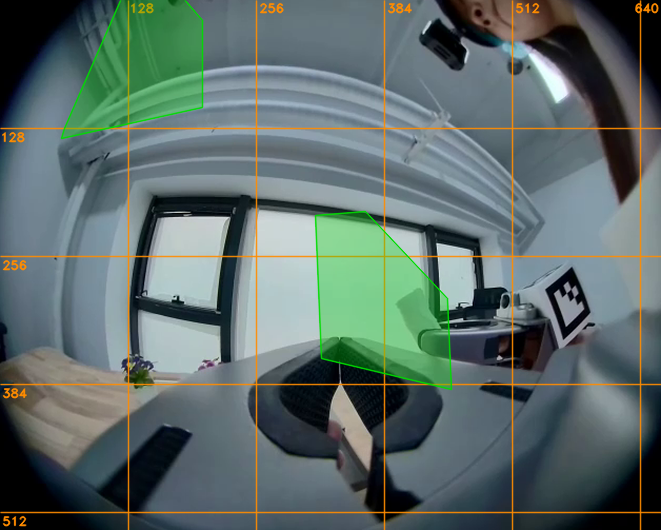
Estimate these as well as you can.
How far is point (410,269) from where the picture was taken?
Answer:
1.34 metres
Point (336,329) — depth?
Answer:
1.13 metres
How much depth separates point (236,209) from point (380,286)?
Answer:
0.21 metres
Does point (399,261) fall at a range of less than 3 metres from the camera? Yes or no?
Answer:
yes
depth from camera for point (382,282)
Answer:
1.26 metres
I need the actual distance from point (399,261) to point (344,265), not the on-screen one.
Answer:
0.51 metres
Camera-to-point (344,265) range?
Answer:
1.22 metres
